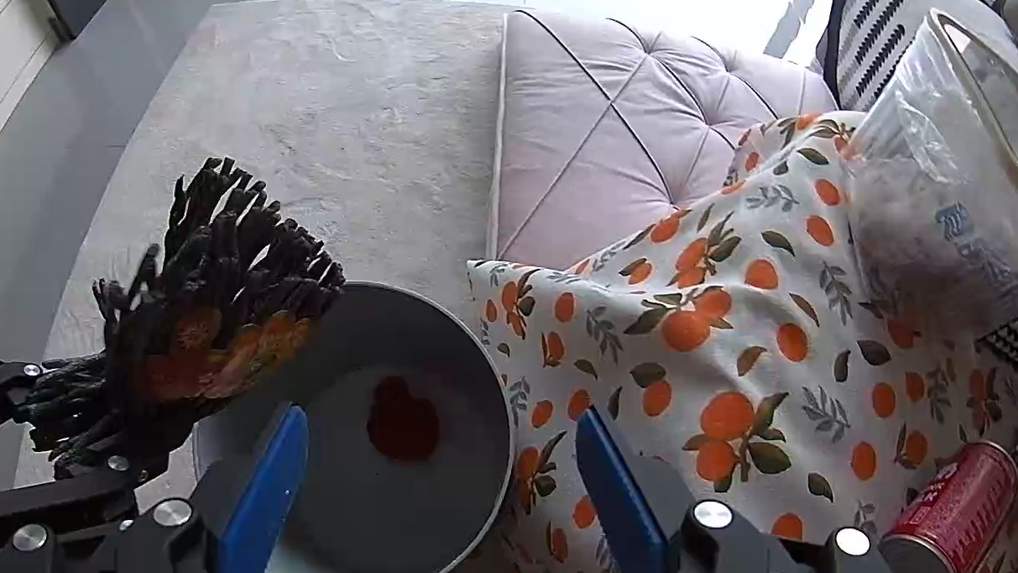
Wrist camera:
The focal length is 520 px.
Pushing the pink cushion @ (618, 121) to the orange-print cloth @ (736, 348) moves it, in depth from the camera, closer
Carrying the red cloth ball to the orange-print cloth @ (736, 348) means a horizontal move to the right in the frame.
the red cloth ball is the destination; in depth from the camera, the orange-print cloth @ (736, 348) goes farther
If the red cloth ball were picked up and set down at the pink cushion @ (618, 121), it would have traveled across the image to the right.
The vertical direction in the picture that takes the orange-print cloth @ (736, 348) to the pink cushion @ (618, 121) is up.
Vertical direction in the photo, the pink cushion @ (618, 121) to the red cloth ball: down.
